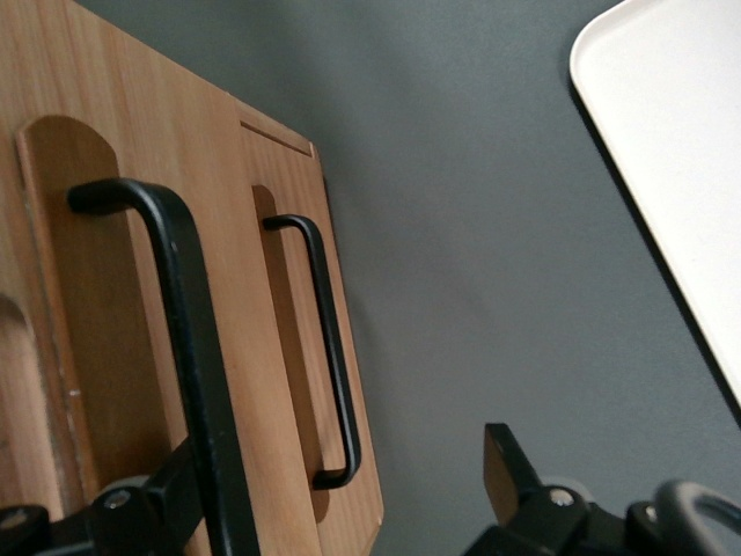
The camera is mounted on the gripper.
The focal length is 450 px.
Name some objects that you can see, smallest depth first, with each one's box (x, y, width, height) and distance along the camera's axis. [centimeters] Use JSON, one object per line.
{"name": "wooden cabinet", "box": [0, 0, 382, 556], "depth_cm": 13.4}
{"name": "white tray", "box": [571, 0, 170, 404], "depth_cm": 31.6}

